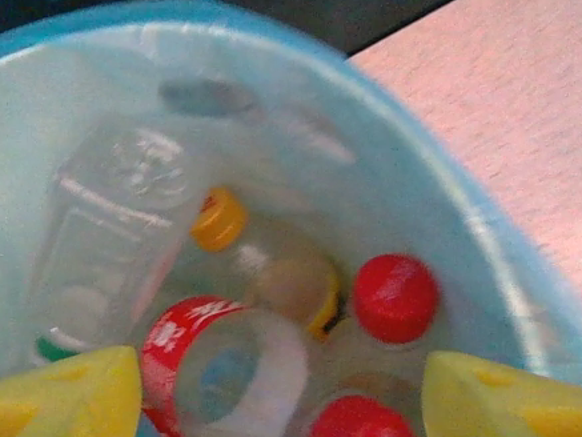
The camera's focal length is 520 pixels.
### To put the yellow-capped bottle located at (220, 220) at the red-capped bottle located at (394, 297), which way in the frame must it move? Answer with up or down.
down

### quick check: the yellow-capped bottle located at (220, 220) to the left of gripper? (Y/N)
Y

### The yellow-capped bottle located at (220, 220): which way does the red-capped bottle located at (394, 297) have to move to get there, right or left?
left

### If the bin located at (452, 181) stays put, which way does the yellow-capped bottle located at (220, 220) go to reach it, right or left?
right

